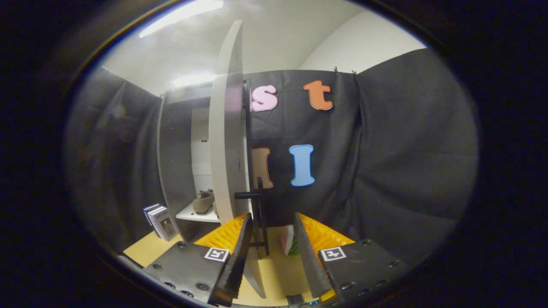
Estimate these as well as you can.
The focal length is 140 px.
- From this vantage point, how far off is the spot at pixel 181,110? (in cm)
- 58.1 centimeters
- From this vantage point, how far off is the spot at pixel 326,72? (in cm)
- 82.9 centimeters
- From this vantage point, how far off is the spot at pixel 197,247? (in cm)
- 6.4 centimeters
- From this vantage point, how far off is the spot at pixel 289,217? (in cm)
- 93.1 centimeters
- From this vantage point, how far off is the spot at pixel 351,131? (in cm)
- 80.3 centimeters
- From this vantage point, how far off is the spot at pixel 320,180? (in cm)
- 88.3 centimeters
- From this vantage point, how far off is the spot at pixel 327,131? (in cm)
- 86.2 centimeters
